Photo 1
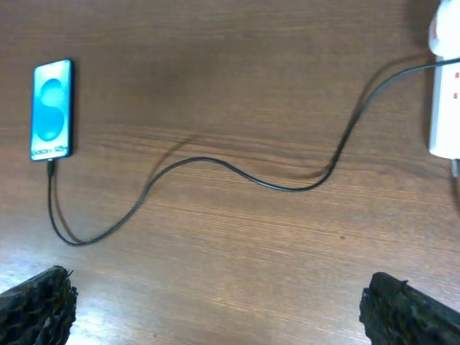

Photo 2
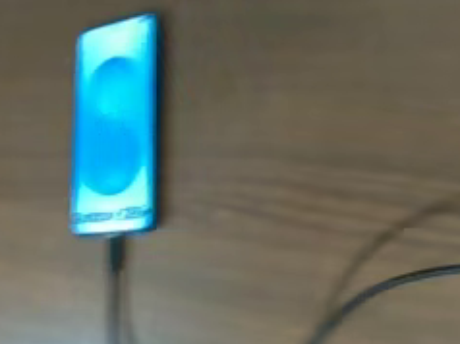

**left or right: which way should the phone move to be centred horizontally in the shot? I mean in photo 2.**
Right.

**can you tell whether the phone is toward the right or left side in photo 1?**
Left.

